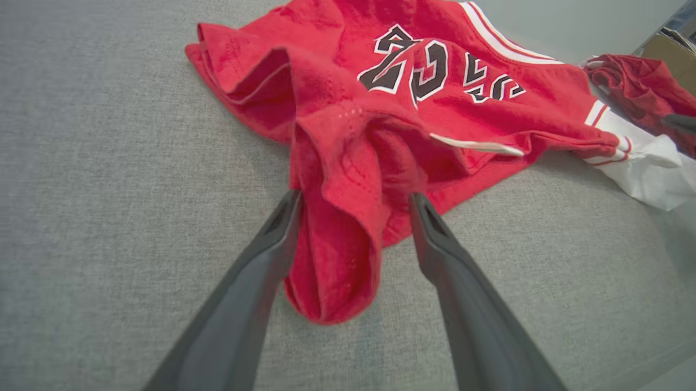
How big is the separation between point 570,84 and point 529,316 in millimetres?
254

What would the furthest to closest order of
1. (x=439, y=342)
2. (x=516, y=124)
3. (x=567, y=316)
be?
(x=516, y=124) > (x=567, y=316) > (x=439, y=342)

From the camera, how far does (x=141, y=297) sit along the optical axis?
10.4 cm

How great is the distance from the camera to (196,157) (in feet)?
0.450

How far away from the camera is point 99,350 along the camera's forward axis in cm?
9.3

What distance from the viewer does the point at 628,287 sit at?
179mm

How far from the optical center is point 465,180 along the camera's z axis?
0.171 meters

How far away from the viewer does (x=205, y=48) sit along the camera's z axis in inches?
6.00

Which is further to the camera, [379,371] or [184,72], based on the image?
[184,72]

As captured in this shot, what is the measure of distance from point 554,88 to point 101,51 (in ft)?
1.227

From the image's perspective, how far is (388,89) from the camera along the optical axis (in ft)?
0.537

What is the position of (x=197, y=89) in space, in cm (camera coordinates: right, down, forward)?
(-9.2, -6.0, 16.0)

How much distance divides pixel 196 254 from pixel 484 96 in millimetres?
222

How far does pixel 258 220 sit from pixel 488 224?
5.44 inches

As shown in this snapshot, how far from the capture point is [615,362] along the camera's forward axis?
0.514ft

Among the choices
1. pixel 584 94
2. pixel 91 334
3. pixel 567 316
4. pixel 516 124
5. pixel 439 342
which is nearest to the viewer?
pixel 91 334

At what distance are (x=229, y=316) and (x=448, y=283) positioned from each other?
0.057 m

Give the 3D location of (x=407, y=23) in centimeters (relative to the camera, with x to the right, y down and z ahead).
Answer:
(5.7, -15.5, 24.6)

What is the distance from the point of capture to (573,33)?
76.1 cm

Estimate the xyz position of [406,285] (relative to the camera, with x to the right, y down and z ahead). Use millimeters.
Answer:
(30, 51, 136)

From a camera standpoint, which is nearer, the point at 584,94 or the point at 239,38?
the point at 239,38

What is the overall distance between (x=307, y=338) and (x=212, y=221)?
68mm

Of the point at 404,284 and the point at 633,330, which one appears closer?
the point at 404,284
